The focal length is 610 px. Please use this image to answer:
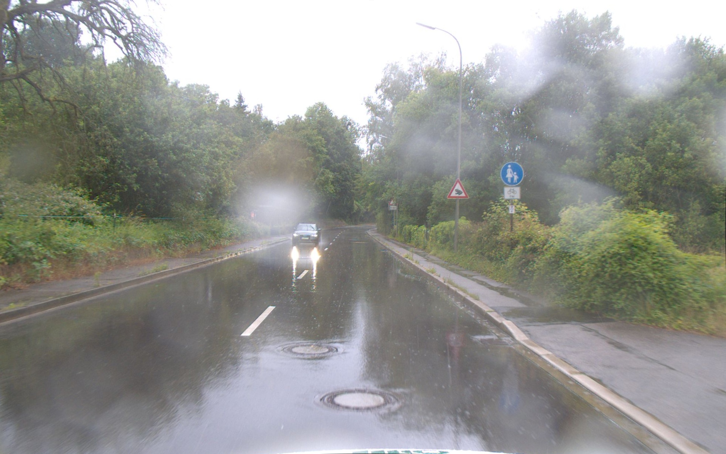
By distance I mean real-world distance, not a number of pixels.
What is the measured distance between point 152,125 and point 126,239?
6.26m

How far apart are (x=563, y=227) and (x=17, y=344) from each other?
1151 cm

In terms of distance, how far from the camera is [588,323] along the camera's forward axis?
9086 mm

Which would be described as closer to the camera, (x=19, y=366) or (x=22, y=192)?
(x=19, y=366)

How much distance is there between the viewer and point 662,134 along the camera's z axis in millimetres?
29377

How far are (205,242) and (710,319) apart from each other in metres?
24.5

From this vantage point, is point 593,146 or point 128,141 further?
point 593,146

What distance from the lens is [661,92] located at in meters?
37.2

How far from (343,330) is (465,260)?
43.8 ft

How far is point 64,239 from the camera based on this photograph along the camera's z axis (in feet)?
48.5

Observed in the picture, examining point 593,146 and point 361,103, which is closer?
point 593,146

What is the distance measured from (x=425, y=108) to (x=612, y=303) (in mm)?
39555

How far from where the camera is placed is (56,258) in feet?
45.5

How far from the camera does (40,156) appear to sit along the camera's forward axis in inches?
880

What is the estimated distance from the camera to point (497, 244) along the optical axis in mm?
17859

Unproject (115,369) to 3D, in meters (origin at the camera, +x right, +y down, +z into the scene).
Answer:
(-9.53, 5.24, 22.92)

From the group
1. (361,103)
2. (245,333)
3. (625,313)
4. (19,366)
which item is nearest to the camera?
(245,333)

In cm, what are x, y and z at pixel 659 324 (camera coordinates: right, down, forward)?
(396, 132, 832)

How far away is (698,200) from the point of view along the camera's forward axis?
106ft

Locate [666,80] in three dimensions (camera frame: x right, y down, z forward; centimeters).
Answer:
(1804, -826, 3705)

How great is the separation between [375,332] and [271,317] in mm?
2051

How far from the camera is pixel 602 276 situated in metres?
9.95

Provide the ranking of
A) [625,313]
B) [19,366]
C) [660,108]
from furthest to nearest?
1. [660,108]
2. [19,366]
3. [625,313]
